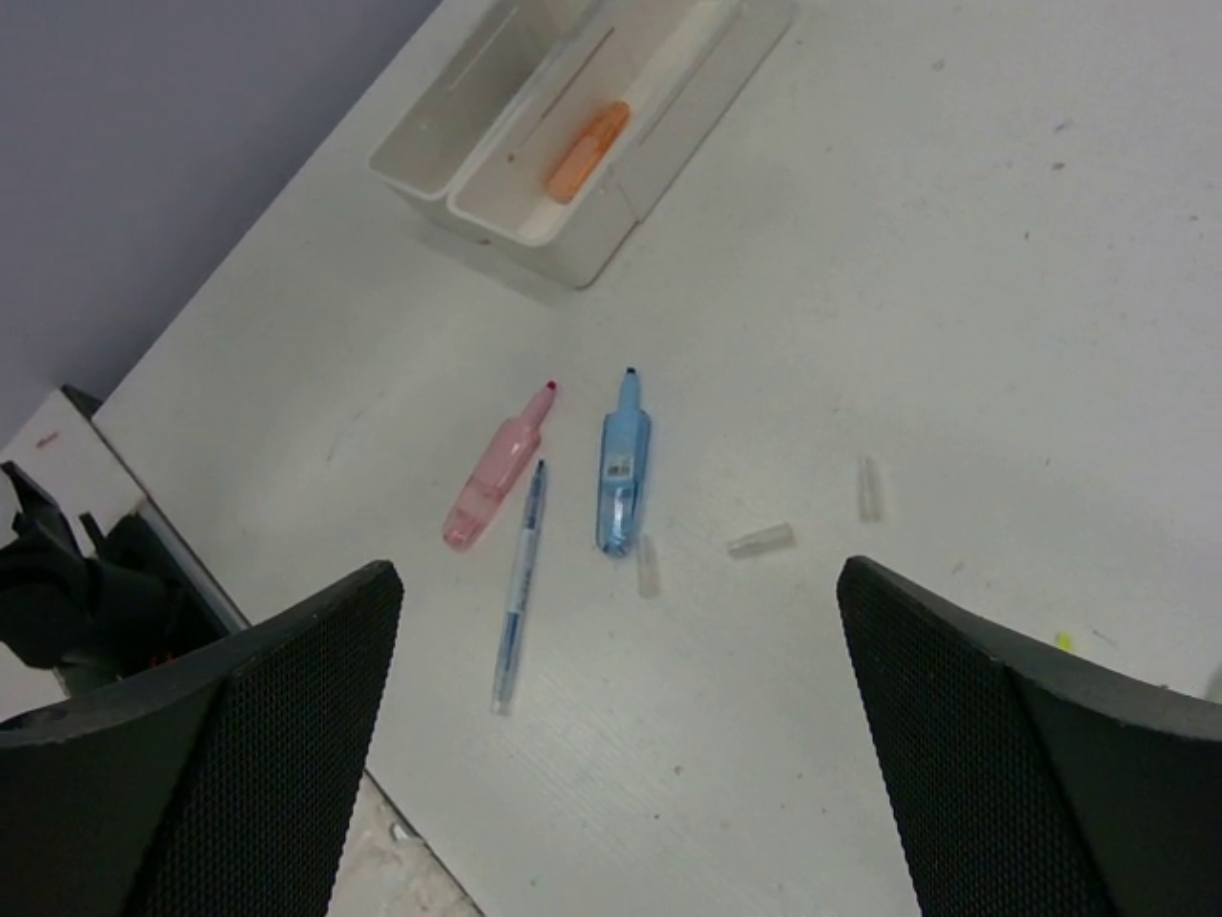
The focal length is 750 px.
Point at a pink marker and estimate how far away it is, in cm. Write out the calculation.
Location: (516, 440)
Edges: (449, 545), (554, 383)
Size in the image = sqrt((554 - 449)^2 + (545 - 383)^2) = 193 px
True size ≈ 11.6 cm
Distance = focal length * true size / size in the image = 750 * 11.6 / 193 = 45.1 cm
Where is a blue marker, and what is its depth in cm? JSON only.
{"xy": [625, 428], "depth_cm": 42.3}
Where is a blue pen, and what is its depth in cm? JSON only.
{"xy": [531, 516], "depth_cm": 43.4}
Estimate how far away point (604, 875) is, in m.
0.348
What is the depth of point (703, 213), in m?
0.479
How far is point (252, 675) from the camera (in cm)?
9.2
